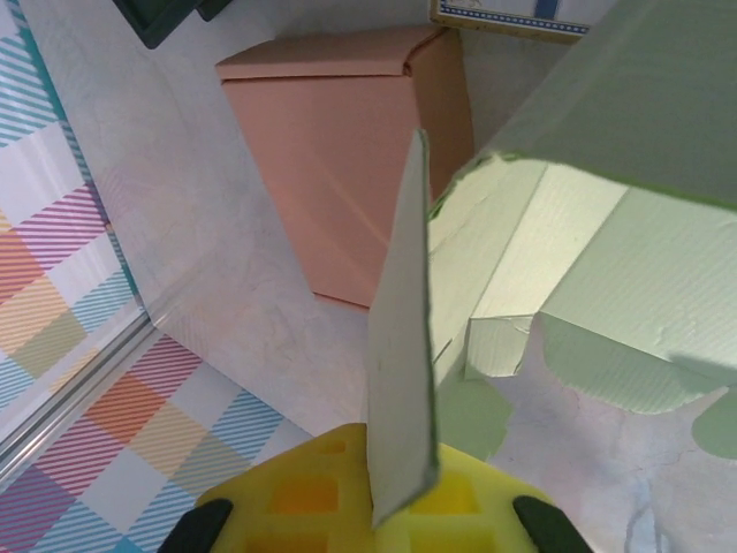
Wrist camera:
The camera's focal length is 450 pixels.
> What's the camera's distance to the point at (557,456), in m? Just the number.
0.368
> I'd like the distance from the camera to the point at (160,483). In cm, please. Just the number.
68.3
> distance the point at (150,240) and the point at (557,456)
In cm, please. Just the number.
45.9
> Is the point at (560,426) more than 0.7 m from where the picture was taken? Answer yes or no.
No
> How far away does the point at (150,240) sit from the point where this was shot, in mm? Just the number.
502
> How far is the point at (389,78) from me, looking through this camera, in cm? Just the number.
16.6
